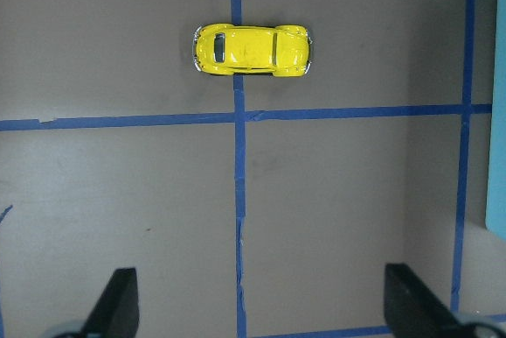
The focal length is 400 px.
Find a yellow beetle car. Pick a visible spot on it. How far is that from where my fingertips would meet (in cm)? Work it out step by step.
Where the fingertips would meet: pixel (258, 277), depth ≈ 16.0 cm
Yellow beetle car: pixel (227, 49), depth ≈ 36.1 cm
Forward = object depth - fingertip depth = 36.1 - 16.0 = 20.1 cm
Right of the fingertips ≈ -1.4 cm
Down from the fingertips ≈ -12.8 cm
Straight-line distance = √(forward² + right² + down²) = √(20.1² + (-1.4)² + (-12.8)²) = 23.9 cm
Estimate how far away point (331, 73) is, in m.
0.407
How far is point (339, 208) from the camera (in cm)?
42.4
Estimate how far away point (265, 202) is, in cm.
41.6
